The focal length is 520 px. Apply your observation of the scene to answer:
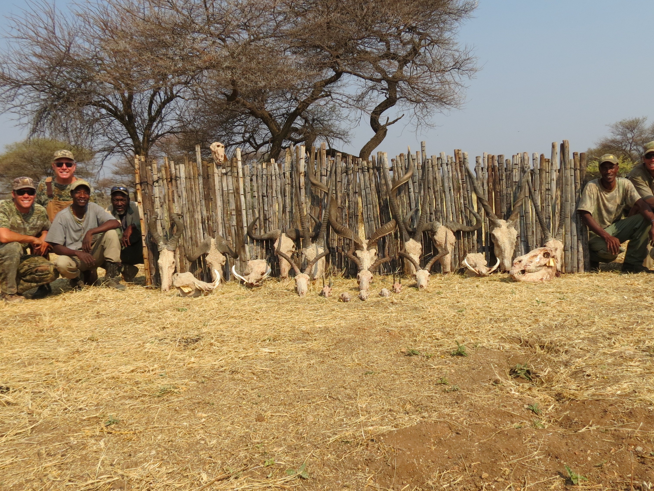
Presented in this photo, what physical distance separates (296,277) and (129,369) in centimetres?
258

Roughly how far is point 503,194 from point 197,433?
4.78 m

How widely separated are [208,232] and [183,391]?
12.0 ft

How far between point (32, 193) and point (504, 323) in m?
5.48

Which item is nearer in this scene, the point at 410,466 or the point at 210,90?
the point at 410,466

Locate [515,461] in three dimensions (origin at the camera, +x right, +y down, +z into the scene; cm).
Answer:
(88, 100, 240)

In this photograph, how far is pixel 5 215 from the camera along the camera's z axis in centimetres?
620

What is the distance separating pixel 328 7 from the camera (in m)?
12.2

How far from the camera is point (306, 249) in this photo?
21.2 ft

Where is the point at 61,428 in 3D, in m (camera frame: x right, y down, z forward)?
(-1.50, 1.04, 3.05)

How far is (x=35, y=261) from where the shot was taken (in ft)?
20.3

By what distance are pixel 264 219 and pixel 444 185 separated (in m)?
2.32

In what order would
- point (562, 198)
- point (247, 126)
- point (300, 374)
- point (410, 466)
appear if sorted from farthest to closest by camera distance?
1. point (247, 126)
2. point (562, 198)
3. point (300, 374)
4. point (410, 466)

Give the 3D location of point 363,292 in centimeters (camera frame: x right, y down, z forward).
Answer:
(39, 50, 553)

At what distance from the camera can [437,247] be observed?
629 centimetres

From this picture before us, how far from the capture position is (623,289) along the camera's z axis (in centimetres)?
514

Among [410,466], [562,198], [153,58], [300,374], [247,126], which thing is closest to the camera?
[410,466]

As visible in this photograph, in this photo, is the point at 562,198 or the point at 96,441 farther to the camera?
the point at 562,198

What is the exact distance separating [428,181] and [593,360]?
3450mm

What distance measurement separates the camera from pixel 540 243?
6272 mm

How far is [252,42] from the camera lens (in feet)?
39.6

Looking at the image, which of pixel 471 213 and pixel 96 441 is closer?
pixel 96 441

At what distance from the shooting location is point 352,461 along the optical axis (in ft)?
8.25
